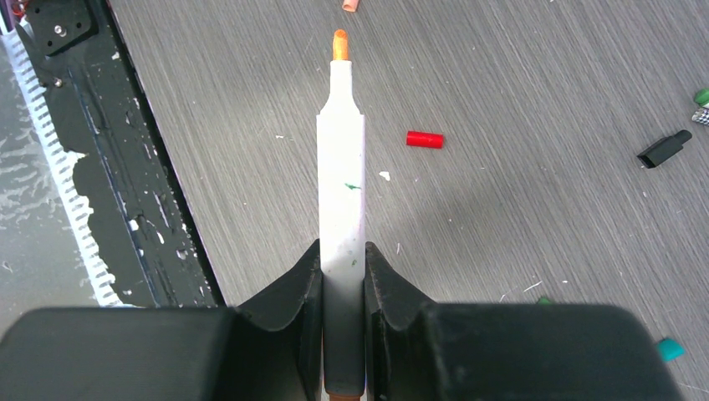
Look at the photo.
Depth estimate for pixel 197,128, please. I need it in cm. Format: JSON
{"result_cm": 35.7}
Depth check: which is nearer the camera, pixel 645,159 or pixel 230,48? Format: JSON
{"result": "pixel 645,159"}
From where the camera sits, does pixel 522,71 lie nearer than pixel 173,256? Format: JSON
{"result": true}
